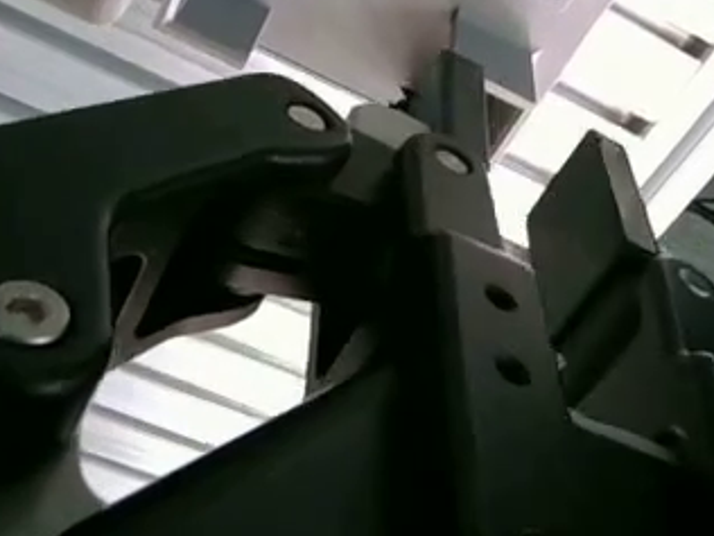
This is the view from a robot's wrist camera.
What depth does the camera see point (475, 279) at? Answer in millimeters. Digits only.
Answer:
91
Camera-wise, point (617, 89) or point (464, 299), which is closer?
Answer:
point (464, 299)
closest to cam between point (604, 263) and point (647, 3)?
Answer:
point (604, 263)
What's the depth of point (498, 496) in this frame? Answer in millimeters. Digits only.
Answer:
68
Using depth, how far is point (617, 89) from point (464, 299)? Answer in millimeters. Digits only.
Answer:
282
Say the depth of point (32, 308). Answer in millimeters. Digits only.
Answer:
73
